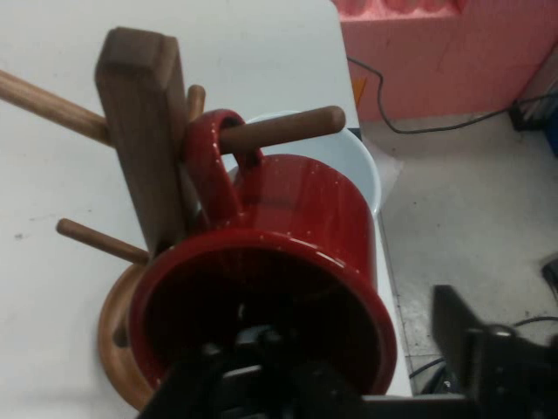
**Question:** Find the distance between the wooden peg at pixel (x=280, y=130) and the red mug at pixel (x=305, y=228). In mm, please.
**Answer:** The distance is about 36 mm.

**Question:** From this vantage point, how far off is the wooden peg at pixel (x=280, y=130)? In mm, please.
**Answer:** Approximately 177 mm.

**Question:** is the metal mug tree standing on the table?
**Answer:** The mug tree is on the table, but it's wooden, not metal.

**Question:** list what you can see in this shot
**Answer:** A red mug on a wooden mug tree, a pale bowl-like container, a white table, cables on the floor, and dark gripper parts at the bottom edge.

**Question:** Compute the depth difference, point (x=36, y=391) minus the upright post at pixel (x=143, y=132). In mm, please.
**Answer:** Point (x=36, y=391) sits 228 mm further back.

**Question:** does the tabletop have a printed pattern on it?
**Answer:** No, it's plain white with a few faint marks.

